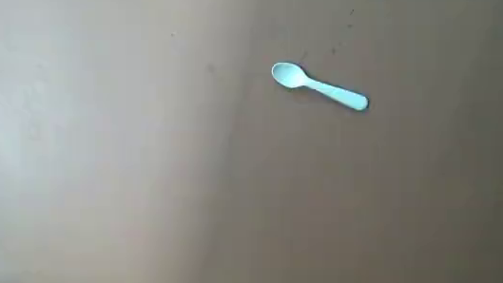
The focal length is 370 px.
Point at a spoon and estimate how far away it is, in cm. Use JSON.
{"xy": [319, 87], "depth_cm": 56.1}
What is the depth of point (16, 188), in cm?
58.1
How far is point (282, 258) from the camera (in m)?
0.638
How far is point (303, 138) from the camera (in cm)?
58.2
